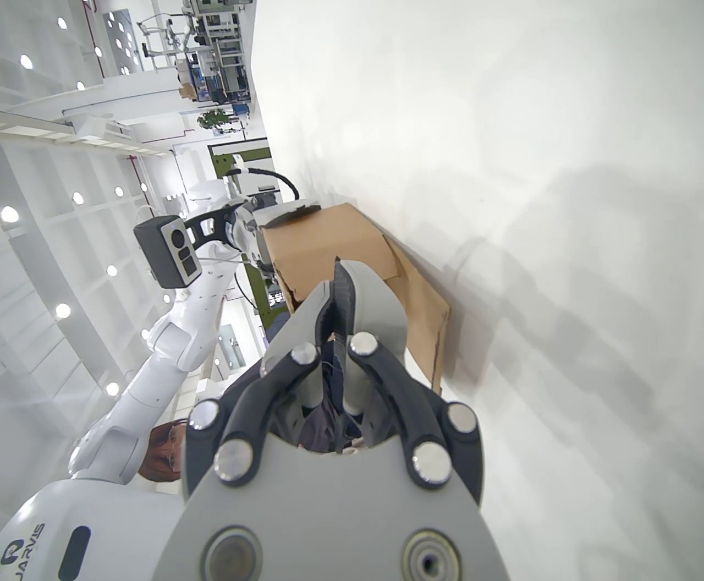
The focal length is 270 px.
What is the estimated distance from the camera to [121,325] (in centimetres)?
490.4

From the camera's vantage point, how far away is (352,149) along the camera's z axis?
20.6 cm

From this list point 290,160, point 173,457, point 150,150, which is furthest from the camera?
point 150,150

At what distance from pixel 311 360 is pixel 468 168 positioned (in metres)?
0.10

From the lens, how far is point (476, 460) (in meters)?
0.06

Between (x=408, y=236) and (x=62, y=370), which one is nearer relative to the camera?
(x=408, y=236)

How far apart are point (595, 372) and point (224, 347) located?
659.2 centimetres

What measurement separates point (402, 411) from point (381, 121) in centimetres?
15.6

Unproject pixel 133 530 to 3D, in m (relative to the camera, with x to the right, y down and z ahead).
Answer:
(-0.299, 0.361, 0.326)

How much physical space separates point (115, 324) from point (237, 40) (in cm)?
581.6

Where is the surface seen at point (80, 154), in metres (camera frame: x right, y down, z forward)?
(-5.223, -2.413, 4.759)

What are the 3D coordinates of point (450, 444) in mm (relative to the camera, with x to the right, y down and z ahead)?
(27, 42, 64)

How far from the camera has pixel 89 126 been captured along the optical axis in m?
4.22

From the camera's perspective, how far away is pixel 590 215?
0.217 feet

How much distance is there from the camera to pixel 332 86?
0.21 metres

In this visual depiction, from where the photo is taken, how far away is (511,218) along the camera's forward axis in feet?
0.30

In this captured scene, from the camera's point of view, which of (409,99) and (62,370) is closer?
(409,99)

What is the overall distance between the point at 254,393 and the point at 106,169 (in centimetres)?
782.0

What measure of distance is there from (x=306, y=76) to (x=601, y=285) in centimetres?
30.0

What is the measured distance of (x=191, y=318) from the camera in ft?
1.56

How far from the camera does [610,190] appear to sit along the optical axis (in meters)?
0.06

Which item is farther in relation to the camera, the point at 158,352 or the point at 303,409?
the point at 158,352

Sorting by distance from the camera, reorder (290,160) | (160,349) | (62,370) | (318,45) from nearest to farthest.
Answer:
1. (318,45)
2. (290,160)
3. (160,349)
4. (62,370)
